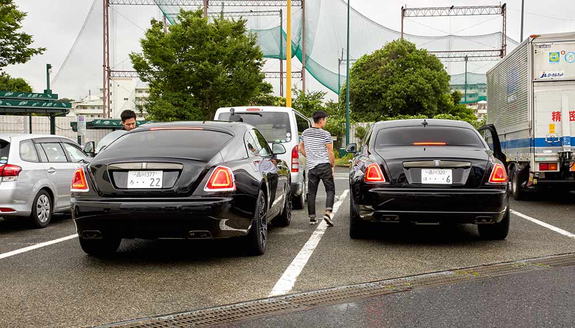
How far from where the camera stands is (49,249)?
666 cm

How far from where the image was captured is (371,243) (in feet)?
22.7

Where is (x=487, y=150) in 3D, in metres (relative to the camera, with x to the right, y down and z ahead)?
(2.35, -0.16, 7.01)

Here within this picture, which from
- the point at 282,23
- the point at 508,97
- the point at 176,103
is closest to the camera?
the point at 508,97

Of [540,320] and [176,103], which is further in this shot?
[176,103]

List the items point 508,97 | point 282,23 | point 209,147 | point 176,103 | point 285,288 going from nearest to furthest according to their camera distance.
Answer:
point 285,288
point 209,147
point 508,97
point 176,103
point 282,23

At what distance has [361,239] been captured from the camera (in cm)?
725

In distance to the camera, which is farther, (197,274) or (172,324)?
(197,274)

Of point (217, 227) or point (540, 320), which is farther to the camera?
point (217, 227)

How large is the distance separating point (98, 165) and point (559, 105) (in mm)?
8715

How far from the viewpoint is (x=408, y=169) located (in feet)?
21.3

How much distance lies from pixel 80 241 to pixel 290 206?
3.67m

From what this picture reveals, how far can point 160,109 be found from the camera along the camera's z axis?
100 ft

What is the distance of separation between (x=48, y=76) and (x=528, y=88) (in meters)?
36.9

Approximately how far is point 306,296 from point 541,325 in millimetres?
1637

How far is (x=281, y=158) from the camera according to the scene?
388 inches

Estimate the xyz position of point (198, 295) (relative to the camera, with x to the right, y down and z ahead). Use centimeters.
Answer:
(-68, 100, 454)

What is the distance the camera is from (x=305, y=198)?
41.2ft

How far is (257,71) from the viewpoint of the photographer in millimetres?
32469

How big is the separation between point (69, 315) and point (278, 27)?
37.3 m

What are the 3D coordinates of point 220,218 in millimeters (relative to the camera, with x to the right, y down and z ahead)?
(-599, 489, 5352)

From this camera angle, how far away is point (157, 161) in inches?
212

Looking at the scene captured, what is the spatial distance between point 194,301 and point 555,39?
9406 millimetres
